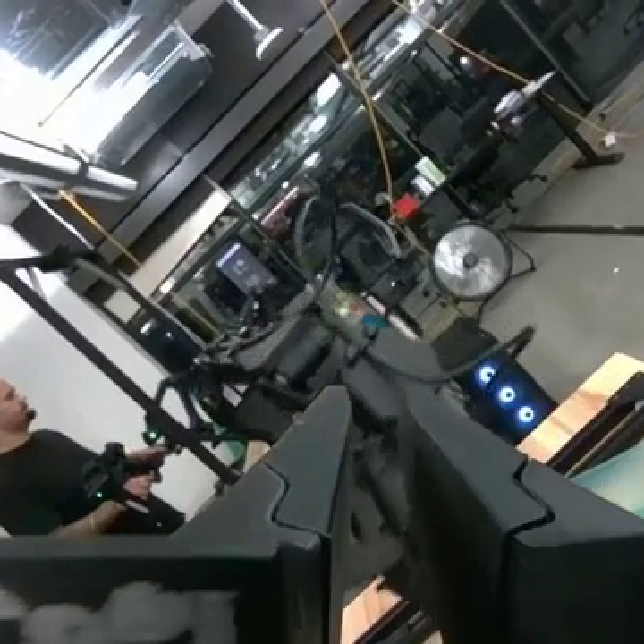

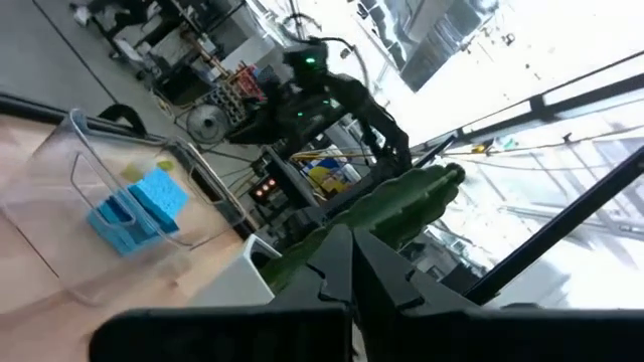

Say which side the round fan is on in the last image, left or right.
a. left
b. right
a

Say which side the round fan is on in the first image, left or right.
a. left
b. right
b

